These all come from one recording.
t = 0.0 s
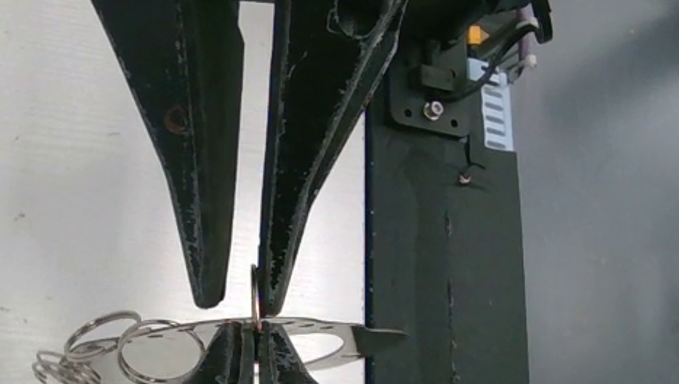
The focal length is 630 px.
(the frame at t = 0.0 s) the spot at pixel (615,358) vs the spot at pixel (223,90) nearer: The spot at pixel (223,90).
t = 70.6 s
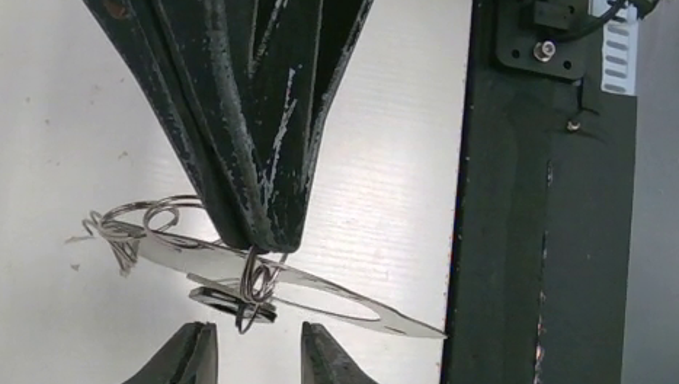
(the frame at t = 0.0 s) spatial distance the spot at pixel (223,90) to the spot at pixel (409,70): 350 mm.
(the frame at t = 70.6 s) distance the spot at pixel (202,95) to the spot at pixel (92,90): 292 mm.
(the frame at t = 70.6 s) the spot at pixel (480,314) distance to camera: 424 mm.
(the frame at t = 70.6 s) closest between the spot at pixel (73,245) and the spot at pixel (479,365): The spot at pixel (73,245).
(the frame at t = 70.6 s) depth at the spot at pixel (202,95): 109 mm.
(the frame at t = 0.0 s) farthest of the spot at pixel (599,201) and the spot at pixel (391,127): The spot at pixel (599,201).
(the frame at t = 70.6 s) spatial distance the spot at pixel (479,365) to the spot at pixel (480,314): 33 mm.
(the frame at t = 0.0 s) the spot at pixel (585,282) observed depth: 510 mm.
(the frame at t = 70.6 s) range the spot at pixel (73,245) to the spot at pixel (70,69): 105 mm.
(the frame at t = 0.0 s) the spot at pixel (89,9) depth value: 381 mm.
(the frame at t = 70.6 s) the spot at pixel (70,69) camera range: 368 mm.
